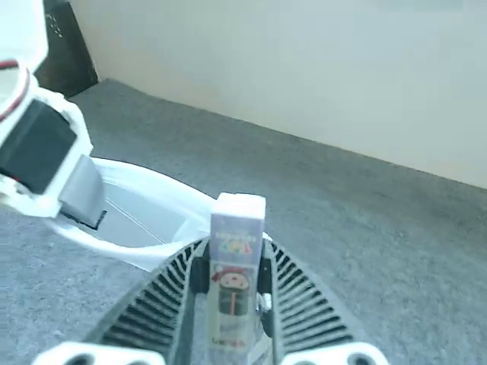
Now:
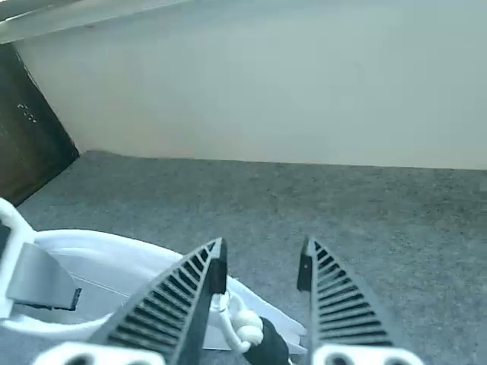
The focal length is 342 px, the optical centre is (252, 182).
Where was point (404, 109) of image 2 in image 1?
[434, 115]
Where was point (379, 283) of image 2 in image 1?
[371, 270]
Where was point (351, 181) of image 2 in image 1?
[364, 171]
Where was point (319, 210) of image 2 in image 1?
[327, 191]
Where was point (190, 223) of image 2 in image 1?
[201, 174]
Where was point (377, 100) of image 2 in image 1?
[412, 100]
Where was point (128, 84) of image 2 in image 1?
[166, 21]
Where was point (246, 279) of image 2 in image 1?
hidden
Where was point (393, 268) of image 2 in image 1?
[387, 259]
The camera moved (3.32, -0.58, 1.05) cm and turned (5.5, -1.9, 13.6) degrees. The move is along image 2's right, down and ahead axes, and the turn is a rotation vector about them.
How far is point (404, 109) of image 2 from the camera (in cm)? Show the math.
Match in image 1: (434, 115)
Lens distortion: small
Without the rotation = (434, 115) rotated by (-5.5, 1.9, -13.6) degrees = (428, 106)
Disparity in x = 428 − 404 = 24 px
Pixels from centre = 428 − 252 = 176 px
Depth = (focal length × move right − pixels from centre × move ahead) / disparity = (342 × 3.32 − 176 × 1.05) / 24 = (1135.44 − 184.8) / 24 = 950.64 / 24 = 39.6 cm
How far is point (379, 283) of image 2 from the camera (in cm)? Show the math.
Match in image 1: (371, 270)
Lens distortion: small
Without the rotation = (371, 270) rotated by (-5.5, 1.9, -13.6) degrees = (409, 274)
Disparity in x = 409 − 379 = 30 px
Pixels from centre = 409 − 252 = 157 px
Depth = (focal length × move right − pixels from centre × move ahead) / disparity = (342 × 3.32 − 157 × 1.05) / 30 = (1135.44 − 164.85) / 30 = 970.59 / 30 = 32.4 cm
